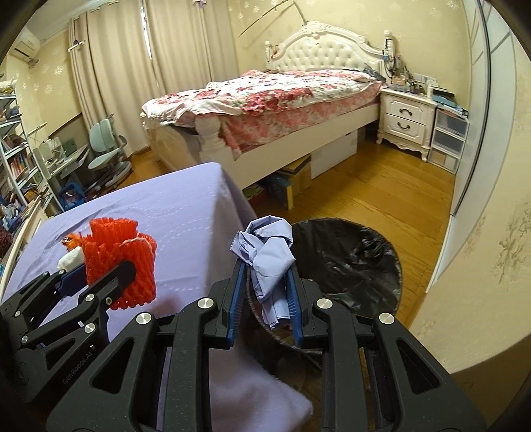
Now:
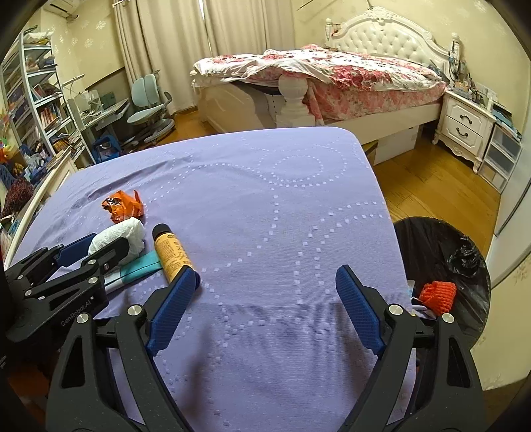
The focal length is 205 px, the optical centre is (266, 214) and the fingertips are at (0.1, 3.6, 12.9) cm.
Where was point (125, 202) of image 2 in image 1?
[74, 239]
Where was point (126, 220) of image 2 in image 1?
[73, 250]
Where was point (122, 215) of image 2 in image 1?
[72, 247]
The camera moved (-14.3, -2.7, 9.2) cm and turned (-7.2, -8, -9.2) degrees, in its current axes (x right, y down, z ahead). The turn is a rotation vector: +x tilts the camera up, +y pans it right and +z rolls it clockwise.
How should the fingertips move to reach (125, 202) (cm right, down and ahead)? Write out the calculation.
Match in image 1: (74, 239)
Lens distortion: noticeable, but triangulation still works here
Corrected for the turn = (74, 239) rotated by (7.2, 8, 9.2) degrees = (122, 186)
Parallax in y = 186 - 202 = -16 px
Pixels from centre = 186 - 214 = -28 px
Depth = (focal length * move down - pixels from centre * move ahead) / parallax = (205 * (-2.7) - (-28) * 9.2) / (-16) = (-553.5 - (-257.6)) / (-16) = -295.9 / (-16) = 18.5 cm
Right of the camera ≈ -15.4 cm
Down from the camera ≈ -1.3 cm
Offset = (right, down, depth) - fingertips = (-15.4, -1.3, 18.5) - (0.1, 3.6, 12.9) = (-15.5, -4.9, 5.6) cm
Would closing now pinch that exact spot? no
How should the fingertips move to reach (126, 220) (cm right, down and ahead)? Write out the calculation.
Match in image 1: (73, 250)
Lens distortion: noticeable, but triangulation still works here
Corrected for the turn = (73, 250) rotated by (7.2, 8, 9.2) degrees = (121, 196)
Parallax in y = 196 - 220 = -24 px
Pixels from centre = 196 - 214 = -18 px
Depth = (focal length * move down - pixels from centre * move ahead) / parallax = (205 * (-2.7) - (-18) * 9.2) / (-24) = (-553.5 - (-165.6)) / (-24) = -387.9 / (-24) = 16.2 cm
Right of the camera ≈ -13.3 cm
Down from the camera ≈ 0.6 cm
Offset = (right, down, depth) - fingertips = (-13.3, 0.6, 16.2) - (0.1, 3.6, 12.9) = (-13.4, -3.0, 3.3) cm
Would closing now pinch that exact spot? no
